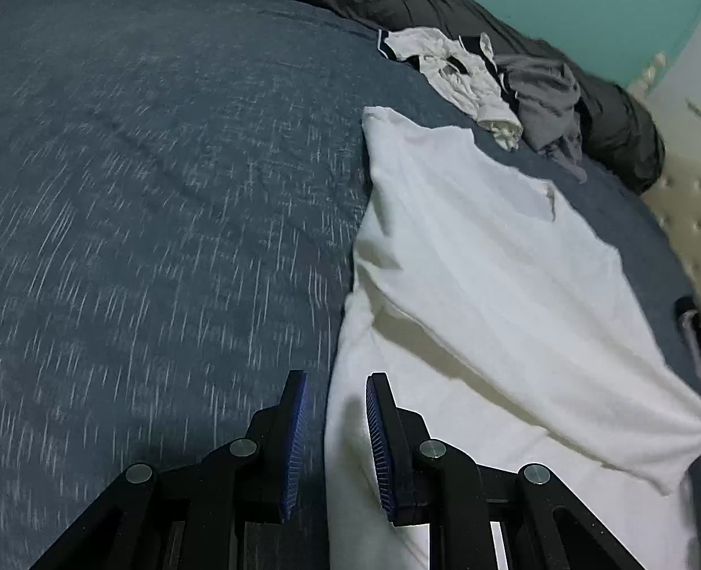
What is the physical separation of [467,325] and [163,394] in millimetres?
152

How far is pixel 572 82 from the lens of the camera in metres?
0.568

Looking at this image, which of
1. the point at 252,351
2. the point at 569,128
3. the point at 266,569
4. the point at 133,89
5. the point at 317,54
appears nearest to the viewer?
the point at 266,569

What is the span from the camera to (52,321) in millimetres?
102

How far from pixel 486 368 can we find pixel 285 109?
0.241m

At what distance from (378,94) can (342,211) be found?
0.795ft

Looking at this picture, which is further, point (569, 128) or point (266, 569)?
point (569, 128)

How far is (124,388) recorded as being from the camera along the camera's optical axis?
0.106m

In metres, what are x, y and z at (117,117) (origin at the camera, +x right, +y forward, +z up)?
(-0.153, 0.177, 0.114)

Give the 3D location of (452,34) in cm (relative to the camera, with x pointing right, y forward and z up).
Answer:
(23.1, 60.9, 55.2)

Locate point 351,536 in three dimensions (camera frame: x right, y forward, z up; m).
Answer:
(0.002, 0.113, -0.099)

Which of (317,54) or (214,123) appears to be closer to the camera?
(214,123)

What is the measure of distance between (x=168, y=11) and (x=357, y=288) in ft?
1.549

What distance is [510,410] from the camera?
179 mm

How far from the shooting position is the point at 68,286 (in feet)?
0.366

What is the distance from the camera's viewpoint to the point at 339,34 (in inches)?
18.77

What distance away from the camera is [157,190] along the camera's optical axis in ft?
0.525

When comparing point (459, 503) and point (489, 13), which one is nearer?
point (459, 503)

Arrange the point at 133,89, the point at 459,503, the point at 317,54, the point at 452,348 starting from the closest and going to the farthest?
the point at 459,503, the point at 452,348, the point at 133,89, the point at 317,54

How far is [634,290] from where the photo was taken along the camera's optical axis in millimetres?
429

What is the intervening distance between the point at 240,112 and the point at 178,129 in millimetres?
56

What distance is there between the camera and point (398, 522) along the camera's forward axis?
0.213ft

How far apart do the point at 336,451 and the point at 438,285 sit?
10.4 cm
